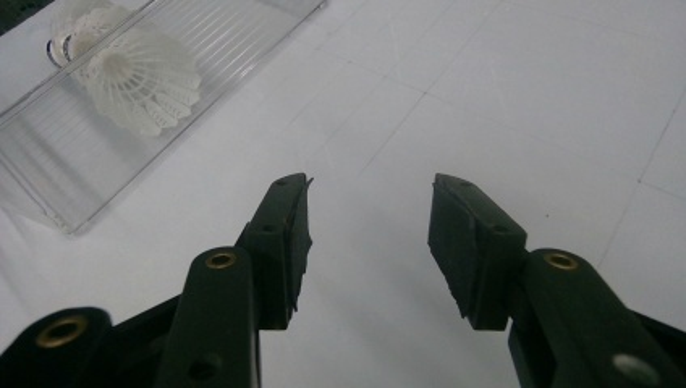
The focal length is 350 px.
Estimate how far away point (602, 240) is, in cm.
16.1
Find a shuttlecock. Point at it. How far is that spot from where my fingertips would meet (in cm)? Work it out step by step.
Where the fingertips would meet: at (370, 214), depth ≈ 11.2 cm
Shuttlecock: at (138, 80), depth ≈ 25.8 cm
Forward = object depth - fingertip depth = 25.8 - 11.2 = 14.6 cm
Right of the fingertips ≈ -15.9 cm
Down from the fingertips ≈ -9.1 cm
Distance = √(forward² + right² + down²) = √(14.6² + (-15.9)² + (-9.1)²) = 23.4 cm
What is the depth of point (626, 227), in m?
0.162
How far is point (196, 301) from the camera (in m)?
0.060
